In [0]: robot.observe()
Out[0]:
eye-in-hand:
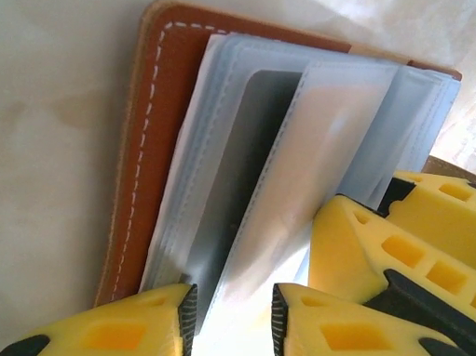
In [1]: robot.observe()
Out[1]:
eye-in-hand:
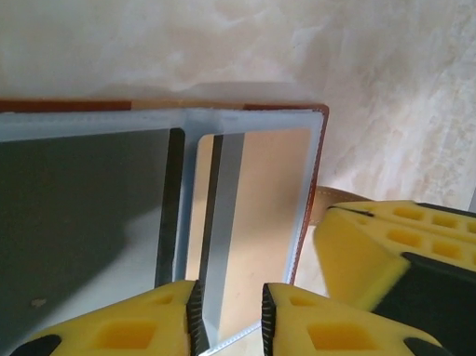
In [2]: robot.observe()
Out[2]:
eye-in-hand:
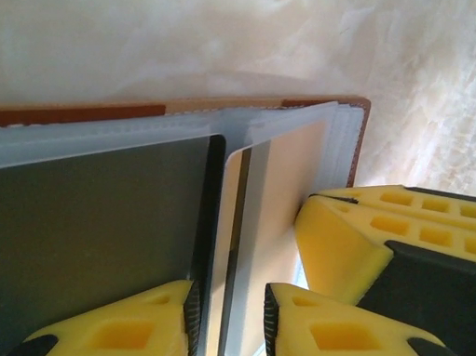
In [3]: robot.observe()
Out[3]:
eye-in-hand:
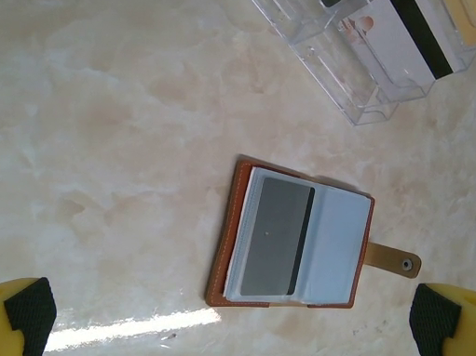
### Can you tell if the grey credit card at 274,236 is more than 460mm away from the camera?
no

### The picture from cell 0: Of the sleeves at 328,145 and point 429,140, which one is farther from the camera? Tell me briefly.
Point 429,140 is the farther one.

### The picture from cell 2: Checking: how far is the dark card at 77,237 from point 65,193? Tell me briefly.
The distance is about 9mm.

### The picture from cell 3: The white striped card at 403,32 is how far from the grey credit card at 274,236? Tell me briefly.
Close to 173mm.

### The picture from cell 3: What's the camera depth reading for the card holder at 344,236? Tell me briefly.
Close to 316mm.

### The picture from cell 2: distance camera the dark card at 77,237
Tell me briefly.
66mm.

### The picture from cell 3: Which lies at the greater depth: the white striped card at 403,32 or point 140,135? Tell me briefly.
The white striped card at 403,32 is further away.

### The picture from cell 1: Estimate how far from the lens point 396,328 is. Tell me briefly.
Point 396,328 sits about 67mm away.

